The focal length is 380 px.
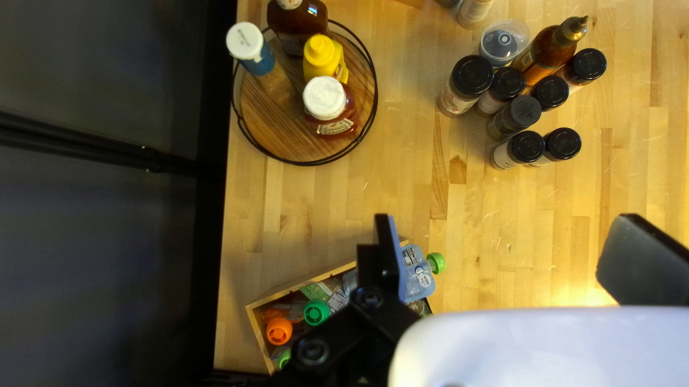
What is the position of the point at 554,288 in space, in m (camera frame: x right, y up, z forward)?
(0.343, -0.142, 0.608)

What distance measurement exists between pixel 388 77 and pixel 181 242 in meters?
0.548

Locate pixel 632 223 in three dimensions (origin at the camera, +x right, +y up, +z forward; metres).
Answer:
(0.104, -0.008, 0.135)

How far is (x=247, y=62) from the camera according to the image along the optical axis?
432 millimetres

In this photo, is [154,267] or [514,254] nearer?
[514,254]

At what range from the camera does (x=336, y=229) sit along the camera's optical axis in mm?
644

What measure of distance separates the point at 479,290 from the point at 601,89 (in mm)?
384

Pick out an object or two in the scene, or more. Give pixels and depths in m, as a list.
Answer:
- jar lids (472, 74): 0.506 m
- pouch (420, 276): 0.521 m
- yellow bottle (323, 60): 0.491 m
- round rack (286, 147): 0.631 m
- open box (301, 283): 0.549 m
- amber bottle (547, 53): 0.514 m

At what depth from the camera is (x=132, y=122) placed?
2.183 ft

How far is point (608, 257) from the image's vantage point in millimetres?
146

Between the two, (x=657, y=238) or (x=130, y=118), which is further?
(x=130, y=118)

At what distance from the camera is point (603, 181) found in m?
0.607

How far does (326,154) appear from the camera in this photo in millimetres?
625

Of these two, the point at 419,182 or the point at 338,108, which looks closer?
the point at 338,108

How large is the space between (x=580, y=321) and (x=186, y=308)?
2.903ft

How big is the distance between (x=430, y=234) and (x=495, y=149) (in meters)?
0.171

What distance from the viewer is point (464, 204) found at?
0.626 metres

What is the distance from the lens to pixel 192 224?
0.854 meters
